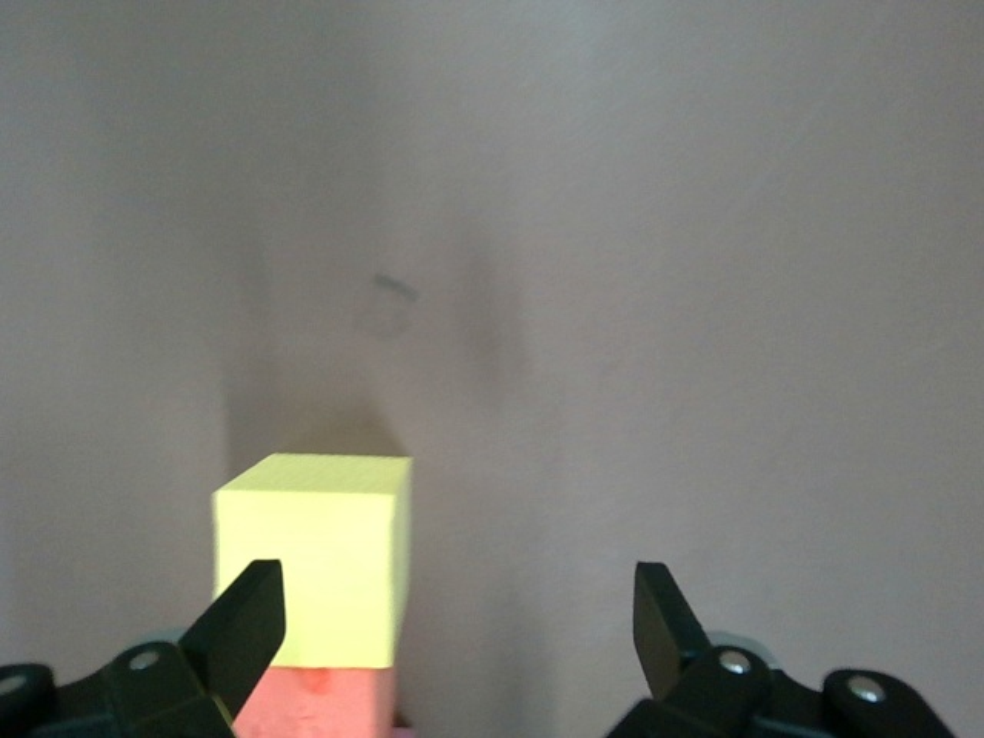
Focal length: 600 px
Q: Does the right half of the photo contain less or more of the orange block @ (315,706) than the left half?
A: Less
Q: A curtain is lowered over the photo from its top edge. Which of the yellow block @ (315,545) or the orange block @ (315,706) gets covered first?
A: The yellow block
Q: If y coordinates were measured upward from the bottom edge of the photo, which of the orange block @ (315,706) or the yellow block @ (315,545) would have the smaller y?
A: The orange block
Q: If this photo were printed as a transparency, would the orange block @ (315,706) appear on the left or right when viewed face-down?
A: Right
